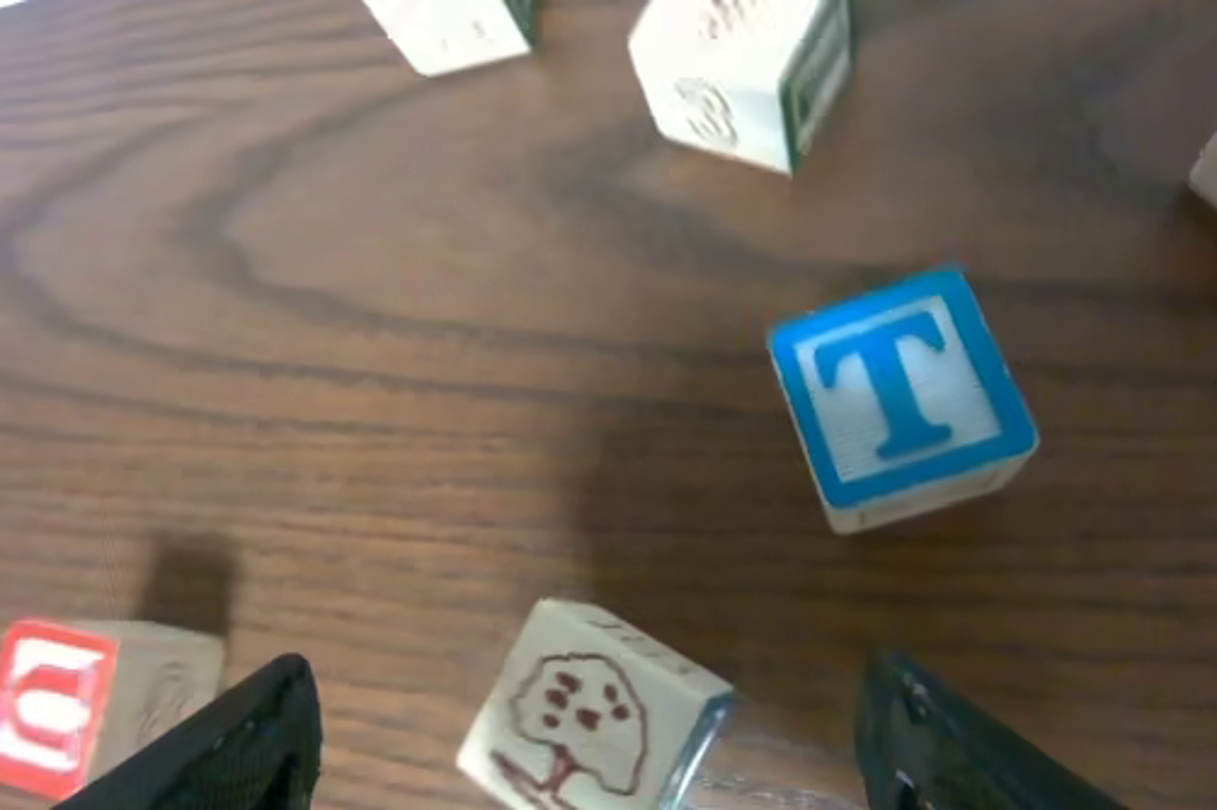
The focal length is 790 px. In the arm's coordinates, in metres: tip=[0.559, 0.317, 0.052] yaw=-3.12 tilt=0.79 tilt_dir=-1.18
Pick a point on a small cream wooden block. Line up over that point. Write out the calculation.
Small cream wooden block: pixel (600, 716)
Where the gripper would land: (628, 713)
Error right in the image: about -0.004 m
Error up in the image: about -0.001 m
Image right, in the arm's axes = (cos(yaw), sin(yaw)) = (cos(-3.12), sin(-3.12)) = (-1.000, -0.022)
Image up, in the arm's axes = (-sin(yaw), cos(yaw)) = (0.022, -1.000)
Move = error right * image right + error up * image up = -0.004 * (-1.000, -0.022) + (-0.001) * (0.022, -1.000) = (0.004, 0.001) m
Target = tip + move = (0.559, 0.317) + (0.004, 0.001) = (0.563, 0.318) m
Length of the move = sqrt(0.004^2 + 0.001^2) = 0.004 m
Lined up before the move (within 0.02 m)? 0.004 < 0.02, so yes
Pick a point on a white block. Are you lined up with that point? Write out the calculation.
White block: pixel (912, 423)
Where the gripper would land: (628, 713)
Error right in the image: about 0.043 m
Error up in the image: about 0.040 m
Image right, in the arm's axes = (cos(yaw), sin(yaw)) = (cos(-3.12), sin(-3.12)) = (-1.000, -0.022)
Image up, in the arm's axes = (-sin(yaw), cos(yaw)) = (0.022, -1.000)
Move = error right * image right + error up * image up = 0.043 * (-1.000, -0.022) + 0.040 * (0.022, -1.000) = (-0.042, -0.041) m
Target = tip + move = (0.559, 0.317) + (-0.042, -0.041) = (0.517, 0.276) m
Length of the move = sqrt((-0.042)^2 + (-0.041)^2) = 0.059 m
Lined up (within 0.02 m)? 0.059 >= 0.02, so no
